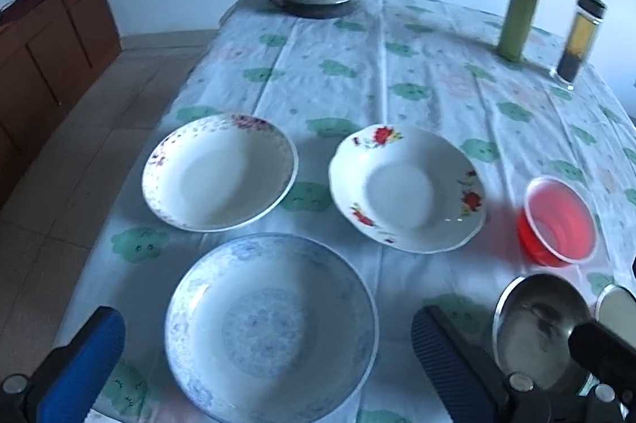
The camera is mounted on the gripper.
Q: Which way should the green flask slide to reach the nearer side edge of the photo, left or right?
A: right
Q: A hand reaching in from which edge of the photo is less likely to knock the steel bowl at pixel <540, 339>, right or left?
A: left
Q: Would the part of the steel bowl at pixel <540, 339> be in the half of this photo touching the neighbouring image if the neighbour went on the right?
A: yes
Q: If the camera turned away from the pink plastic bowl at pixel <557, 227> by mistake, from which edge of the view would the pink plastic bowl at pixel <557, 227> leave, left or right?
A: right
Q: Is the horizontal gap from the pink plastic bowl at pixel <557, 227> to the right edge bigger than half the image width?
A: no
